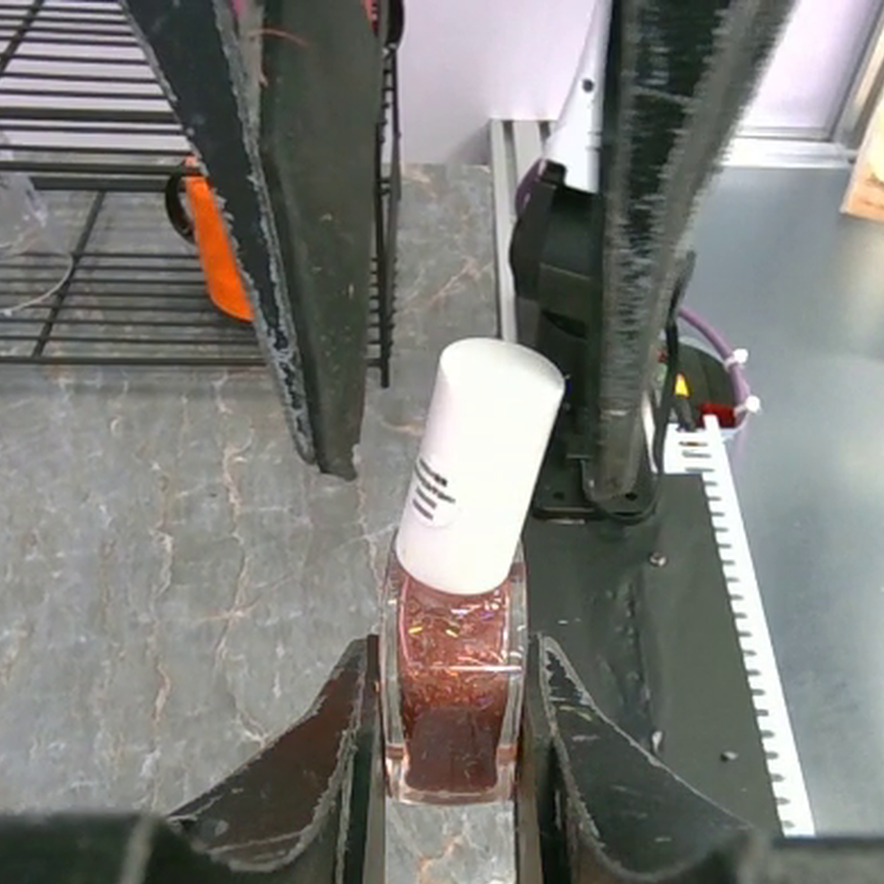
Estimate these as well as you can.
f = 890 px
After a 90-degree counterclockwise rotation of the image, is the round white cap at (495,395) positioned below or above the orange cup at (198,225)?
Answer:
above
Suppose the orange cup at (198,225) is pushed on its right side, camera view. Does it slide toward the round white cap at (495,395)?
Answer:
no
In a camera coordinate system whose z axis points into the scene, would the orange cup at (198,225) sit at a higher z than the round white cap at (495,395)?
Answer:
yes
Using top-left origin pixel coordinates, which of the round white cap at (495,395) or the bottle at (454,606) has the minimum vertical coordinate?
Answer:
the round white cap
